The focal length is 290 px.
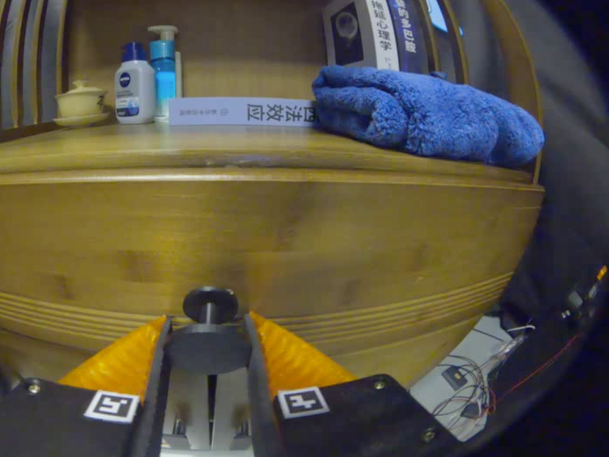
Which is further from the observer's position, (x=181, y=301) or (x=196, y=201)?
(x=181, y=301)

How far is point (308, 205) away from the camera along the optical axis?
12.3cm

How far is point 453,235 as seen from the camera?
0.538ft

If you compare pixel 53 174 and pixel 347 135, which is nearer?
pixel 53 174

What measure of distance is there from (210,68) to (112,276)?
0.41m

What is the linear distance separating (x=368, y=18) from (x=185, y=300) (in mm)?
392

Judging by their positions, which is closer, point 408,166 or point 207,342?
point 207,342

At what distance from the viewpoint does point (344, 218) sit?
0.435 feet

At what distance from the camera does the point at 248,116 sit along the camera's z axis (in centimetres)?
27.7

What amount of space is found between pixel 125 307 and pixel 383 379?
0.13 m

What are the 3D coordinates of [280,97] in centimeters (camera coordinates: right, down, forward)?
(-2.5, -24.4, 42.6)

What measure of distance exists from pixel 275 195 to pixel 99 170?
7.7 centimetres

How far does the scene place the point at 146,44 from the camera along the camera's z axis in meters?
0.32

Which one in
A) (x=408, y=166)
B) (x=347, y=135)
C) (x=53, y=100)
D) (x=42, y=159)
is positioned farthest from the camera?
(x=53, y=100)

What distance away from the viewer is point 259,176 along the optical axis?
114 mm

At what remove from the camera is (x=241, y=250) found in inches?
4.90

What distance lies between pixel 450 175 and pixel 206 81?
399mm

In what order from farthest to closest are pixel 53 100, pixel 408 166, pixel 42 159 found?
pixel 53 100, pixel 408 166, pixel 42 159

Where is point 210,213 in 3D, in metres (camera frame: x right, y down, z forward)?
(-0.038, -0.007, 0.113)

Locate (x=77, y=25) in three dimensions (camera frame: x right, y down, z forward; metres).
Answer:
(-0.346, -0.410, 0.252)

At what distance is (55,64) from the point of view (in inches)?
10.05

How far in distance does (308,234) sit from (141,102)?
0.32m

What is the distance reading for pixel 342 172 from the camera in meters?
0.13
